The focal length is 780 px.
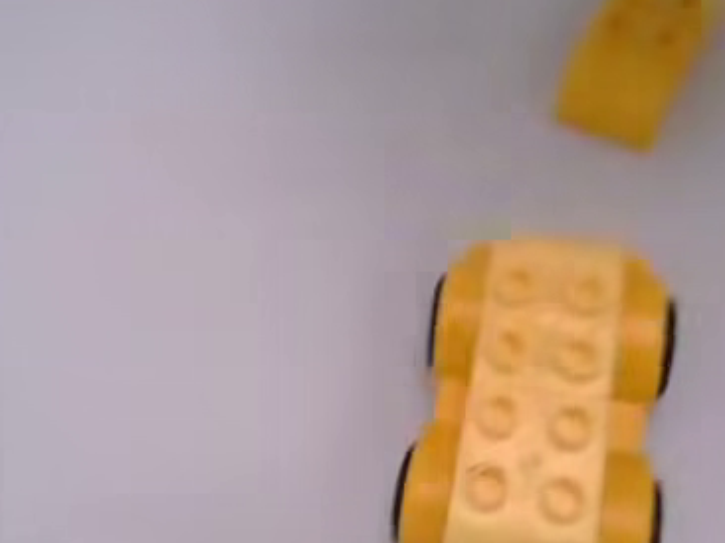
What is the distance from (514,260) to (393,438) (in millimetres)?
62

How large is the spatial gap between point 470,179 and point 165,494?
0.434 ft

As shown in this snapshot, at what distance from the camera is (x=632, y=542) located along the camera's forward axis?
15.7 cm

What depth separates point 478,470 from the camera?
0.163 m

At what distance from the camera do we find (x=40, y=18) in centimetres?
32.2

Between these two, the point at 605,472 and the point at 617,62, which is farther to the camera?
the point at 617,62

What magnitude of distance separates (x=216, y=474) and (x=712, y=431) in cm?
13.6

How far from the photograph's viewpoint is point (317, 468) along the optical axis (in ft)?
0.695

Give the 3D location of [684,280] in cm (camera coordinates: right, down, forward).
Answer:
(9.2, 0.3, 21.8)

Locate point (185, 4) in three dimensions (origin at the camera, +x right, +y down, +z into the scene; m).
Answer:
(-0.067, -0.101, 0.309)

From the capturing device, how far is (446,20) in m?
0.281

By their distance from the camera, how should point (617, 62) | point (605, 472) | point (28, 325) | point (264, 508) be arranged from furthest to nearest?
1. point (28, 325)
2. point (617, 62)
3. point (264, 508)
4. point (605, 472)

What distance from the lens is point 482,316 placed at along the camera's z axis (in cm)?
18.3

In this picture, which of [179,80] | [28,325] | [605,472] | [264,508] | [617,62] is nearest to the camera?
[605,472]

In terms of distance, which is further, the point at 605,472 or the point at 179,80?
the point at 179,80

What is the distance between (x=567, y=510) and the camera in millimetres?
157

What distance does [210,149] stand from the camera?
0.273 m

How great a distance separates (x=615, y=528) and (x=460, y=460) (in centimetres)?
3.6

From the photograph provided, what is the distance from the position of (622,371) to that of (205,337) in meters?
0.125

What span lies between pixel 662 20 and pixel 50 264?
0.686 feet

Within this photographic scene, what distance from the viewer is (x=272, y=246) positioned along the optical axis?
0.818ft

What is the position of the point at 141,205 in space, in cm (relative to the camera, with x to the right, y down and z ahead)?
(-7.4, -2.2, 26.7)

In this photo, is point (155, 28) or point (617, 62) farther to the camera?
point (155, 28)
